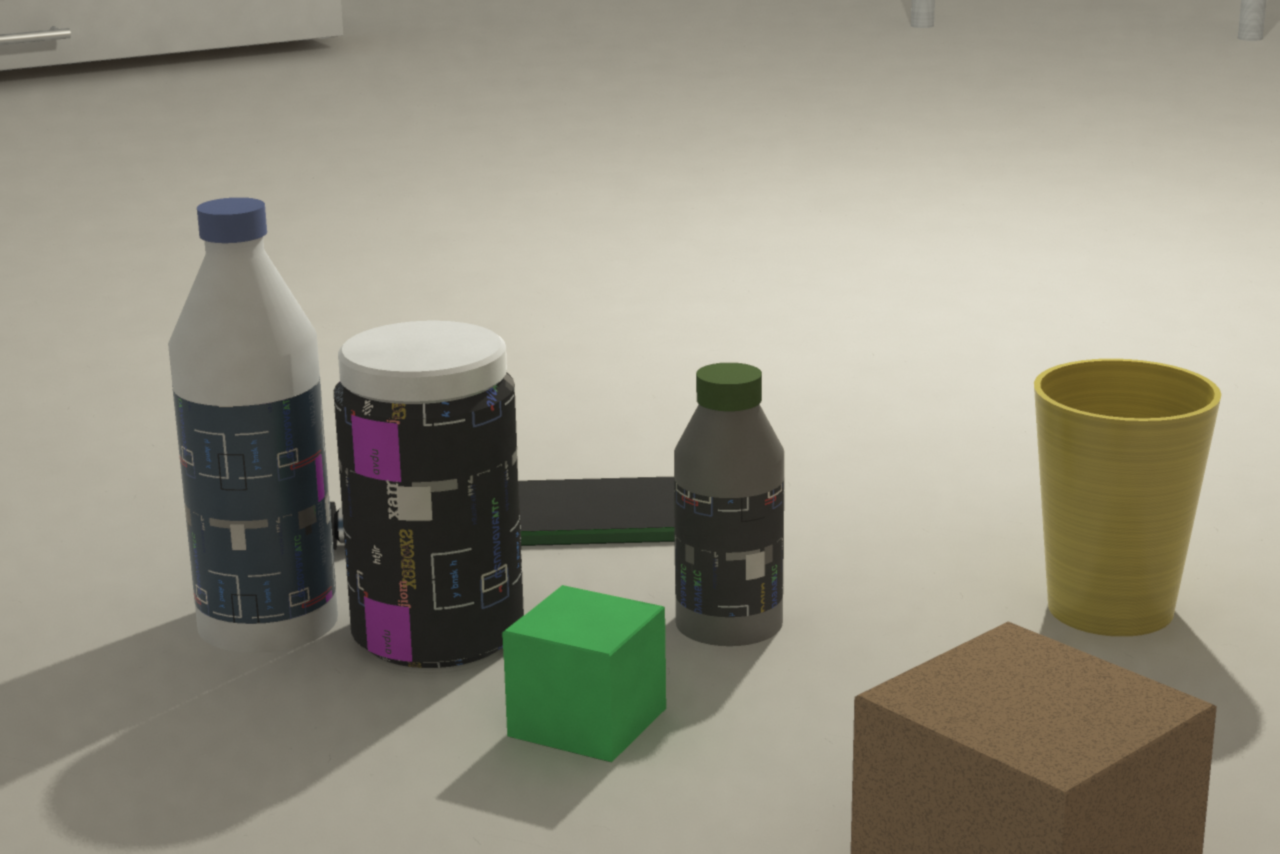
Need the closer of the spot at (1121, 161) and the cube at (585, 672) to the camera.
cube at (585, 672)
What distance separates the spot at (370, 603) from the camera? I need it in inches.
36.6
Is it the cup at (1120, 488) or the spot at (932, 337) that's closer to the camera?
cup at (1120, 488)
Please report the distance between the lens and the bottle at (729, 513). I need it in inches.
36.6
